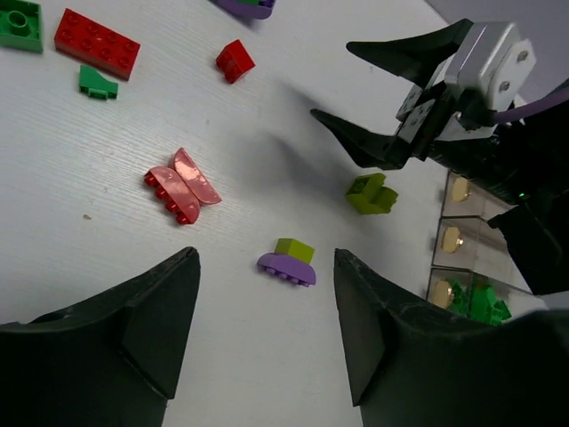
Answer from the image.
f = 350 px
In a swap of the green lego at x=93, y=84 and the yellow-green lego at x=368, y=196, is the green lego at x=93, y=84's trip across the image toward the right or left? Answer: right
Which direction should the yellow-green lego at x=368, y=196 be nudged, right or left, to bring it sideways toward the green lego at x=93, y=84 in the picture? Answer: left
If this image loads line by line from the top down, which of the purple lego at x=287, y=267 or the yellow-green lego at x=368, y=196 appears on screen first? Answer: the yellow-green lego
